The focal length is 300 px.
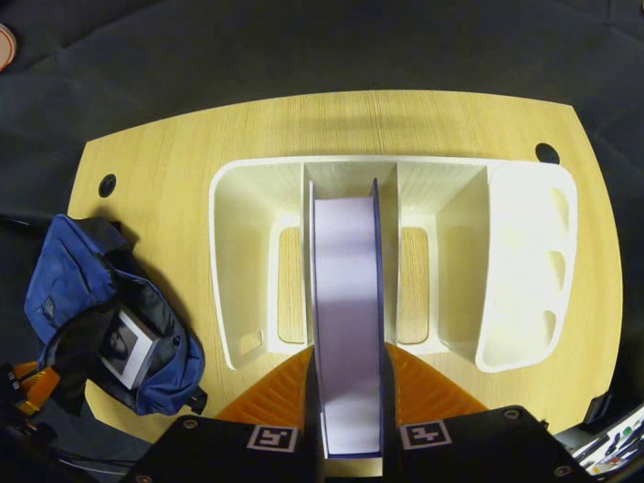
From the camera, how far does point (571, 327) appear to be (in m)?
0.33

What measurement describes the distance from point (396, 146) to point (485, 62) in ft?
0.67

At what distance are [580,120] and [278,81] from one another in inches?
22.99

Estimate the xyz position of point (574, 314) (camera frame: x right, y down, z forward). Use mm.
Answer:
(398, 143, 328)

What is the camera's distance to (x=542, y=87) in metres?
0.32

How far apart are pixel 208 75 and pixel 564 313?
1.792 ft

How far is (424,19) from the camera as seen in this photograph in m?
0.21

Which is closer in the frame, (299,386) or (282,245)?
(299,386)

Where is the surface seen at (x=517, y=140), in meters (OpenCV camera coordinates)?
(0.324, -0.188, 0.385)

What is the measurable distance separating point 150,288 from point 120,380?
0.721 feet

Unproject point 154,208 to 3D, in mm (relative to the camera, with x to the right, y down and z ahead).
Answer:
(-292, -60, 452)

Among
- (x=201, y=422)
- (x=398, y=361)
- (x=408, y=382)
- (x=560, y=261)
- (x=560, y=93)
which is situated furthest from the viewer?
(x=560, y=93)

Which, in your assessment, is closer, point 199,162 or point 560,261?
point 560,261

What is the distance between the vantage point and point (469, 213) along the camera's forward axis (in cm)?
26.6

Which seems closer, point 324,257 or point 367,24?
point 324,257

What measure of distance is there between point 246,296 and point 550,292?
0.32 m

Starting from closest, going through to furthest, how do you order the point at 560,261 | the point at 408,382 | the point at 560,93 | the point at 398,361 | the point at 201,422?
the point at 201,422 → the point at 408,382 → the point at 398,361 → the point at 560,261 → the point at 560,93

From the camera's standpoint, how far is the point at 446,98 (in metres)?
0.41

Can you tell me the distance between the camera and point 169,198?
0.45 meters

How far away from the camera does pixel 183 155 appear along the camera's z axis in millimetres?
459

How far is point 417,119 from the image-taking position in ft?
1.35

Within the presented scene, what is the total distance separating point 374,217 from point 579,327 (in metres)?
0.47

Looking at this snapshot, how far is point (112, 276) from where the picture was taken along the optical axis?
1.178ft
